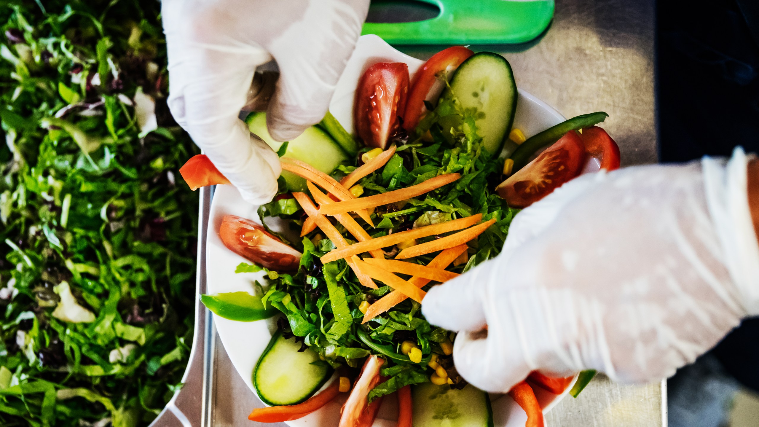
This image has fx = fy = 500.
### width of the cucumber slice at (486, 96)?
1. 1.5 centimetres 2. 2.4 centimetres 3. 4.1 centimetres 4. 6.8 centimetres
3.

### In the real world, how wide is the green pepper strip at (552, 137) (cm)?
0.8 centimetres

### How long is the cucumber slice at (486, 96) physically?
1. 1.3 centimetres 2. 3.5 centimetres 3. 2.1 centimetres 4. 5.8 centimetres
4.

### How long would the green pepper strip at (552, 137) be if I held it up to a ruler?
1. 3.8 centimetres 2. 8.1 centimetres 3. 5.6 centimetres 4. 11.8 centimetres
3.

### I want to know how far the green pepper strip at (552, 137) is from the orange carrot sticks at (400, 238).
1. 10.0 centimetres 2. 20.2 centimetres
1.

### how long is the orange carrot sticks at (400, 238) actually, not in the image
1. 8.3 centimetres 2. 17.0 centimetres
1.

